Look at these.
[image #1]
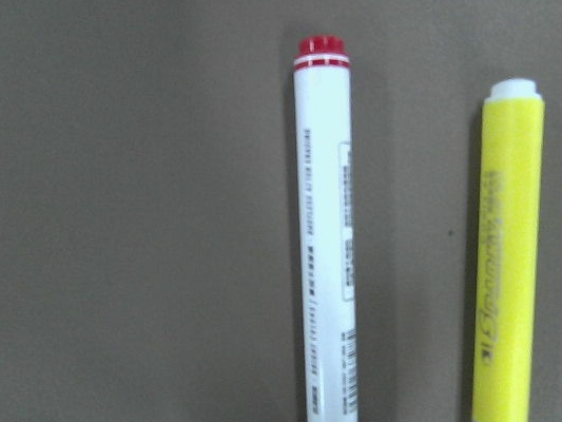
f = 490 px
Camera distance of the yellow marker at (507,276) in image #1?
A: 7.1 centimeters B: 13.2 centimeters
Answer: B
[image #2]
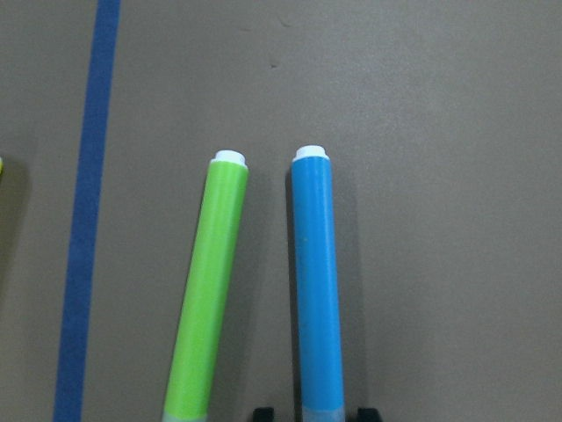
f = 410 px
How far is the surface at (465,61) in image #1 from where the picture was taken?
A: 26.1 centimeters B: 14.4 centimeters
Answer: B
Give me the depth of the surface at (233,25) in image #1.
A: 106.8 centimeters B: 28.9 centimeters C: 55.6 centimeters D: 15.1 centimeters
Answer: D
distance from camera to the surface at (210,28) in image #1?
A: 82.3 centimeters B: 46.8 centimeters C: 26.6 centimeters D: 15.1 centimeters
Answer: D
